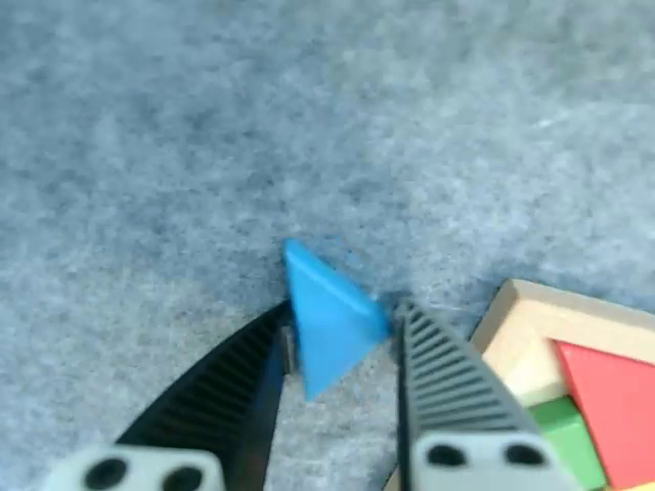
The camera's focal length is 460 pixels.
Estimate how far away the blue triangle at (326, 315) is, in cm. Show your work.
Physical size ~ 2.4 cm
Opposite edges: (295, 320), (383, 307)
Size in the image = sqrt((383 - 295)**2 + (320 - 307)**2) = 89 px
Depth = focal length * physical size / size in the image = 460 * 2.4 / 89 = 12.4 cm
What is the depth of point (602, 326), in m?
0.115
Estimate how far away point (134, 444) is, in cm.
7.9
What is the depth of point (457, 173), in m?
0.109
